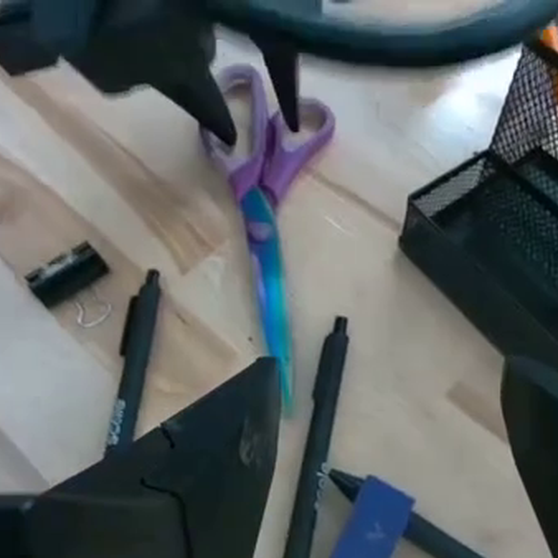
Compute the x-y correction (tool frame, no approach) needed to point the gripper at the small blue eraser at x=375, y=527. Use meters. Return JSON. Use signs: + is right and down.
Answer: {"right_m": -0.002, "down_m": 0.095}
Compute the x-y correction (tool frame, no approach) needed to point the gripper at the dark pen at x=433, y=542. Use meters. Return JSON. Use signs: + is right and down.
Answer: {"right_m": 0.019, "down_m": 0.100}
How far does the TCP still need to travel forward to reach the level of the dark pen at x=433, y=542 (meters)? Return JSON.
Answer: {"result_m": 0.057}
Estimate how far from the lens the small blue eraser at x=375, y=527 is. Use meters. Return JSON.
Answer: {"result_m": 0.199}
